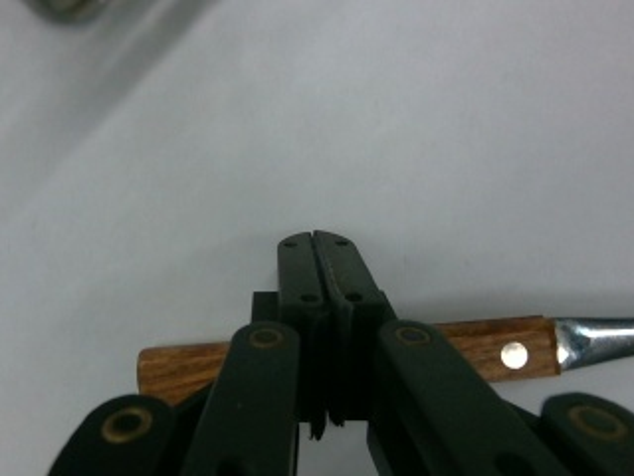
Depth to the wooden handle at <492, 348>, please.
about 10cm
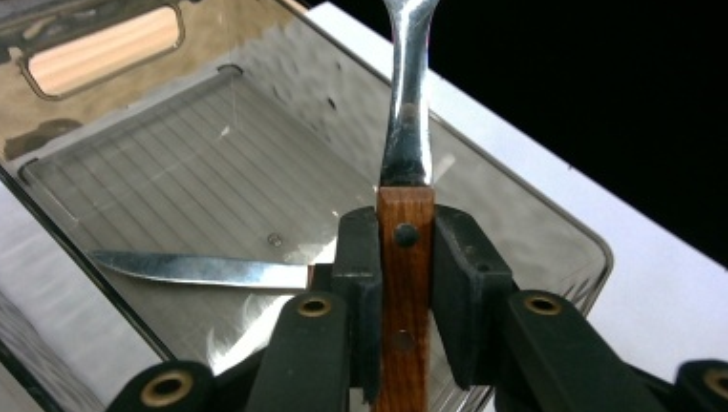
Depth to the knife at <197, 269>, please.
about 22cm
